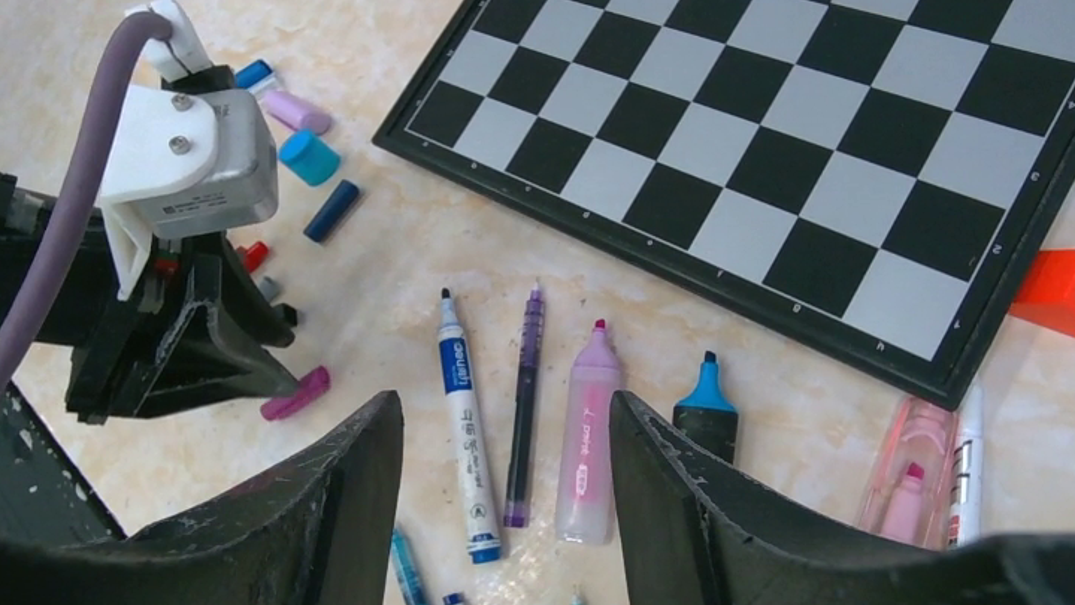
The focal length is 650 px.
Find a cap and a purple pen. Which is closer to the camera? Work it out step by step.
Cap: at (306, 156), depth ≈ 38.1 cm
Purple pen: at (530, 336), depth ≈ 32.2 cm
Compare the depths: 32.2 < 38.1
Closer to the camera: purple pen
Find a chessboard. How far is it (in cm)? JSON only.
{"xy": [802, 126], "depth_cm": 29.7}
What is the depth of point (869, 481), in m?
0.265
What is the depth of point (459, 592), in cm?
30.2
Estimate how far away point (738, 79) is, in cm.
31.4
